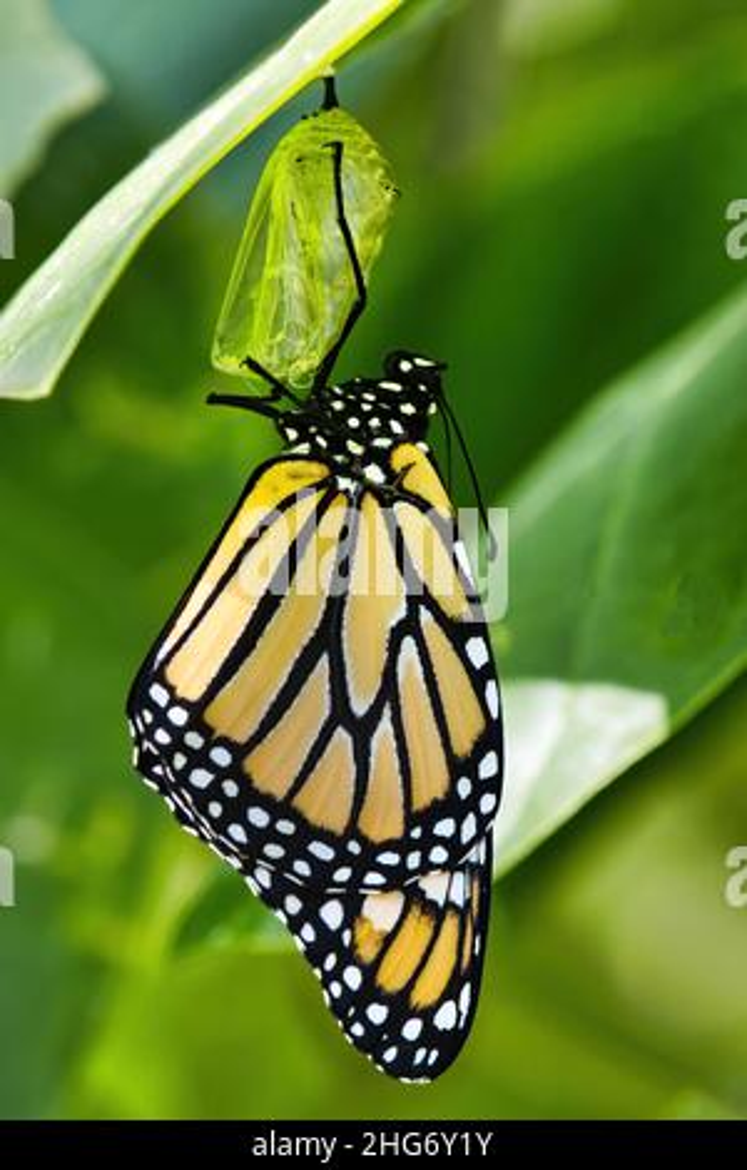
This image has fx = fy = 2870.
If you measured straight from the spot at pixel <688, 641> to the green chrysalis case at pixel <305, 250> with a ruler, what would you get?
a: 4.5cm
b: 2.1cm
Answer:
a
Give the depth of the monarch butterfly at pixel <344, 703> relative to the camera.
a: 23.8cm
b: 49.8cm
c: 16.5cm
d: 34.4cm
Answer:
a
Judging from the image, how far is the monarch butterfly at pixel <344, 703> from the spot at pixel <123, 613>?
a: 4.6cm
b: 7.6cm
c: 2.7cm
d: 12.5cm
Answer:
a
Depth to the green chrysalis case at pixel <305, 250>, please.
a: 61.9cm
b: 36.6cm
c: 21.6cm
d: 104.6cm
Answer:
c
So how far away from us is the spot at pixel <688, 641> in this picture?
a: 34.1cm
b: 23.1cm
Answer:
b
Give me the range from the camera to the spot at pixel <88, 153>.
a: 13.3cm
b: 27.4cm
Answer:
b
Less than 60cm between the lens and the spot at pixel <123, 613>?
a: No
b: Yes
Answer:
b
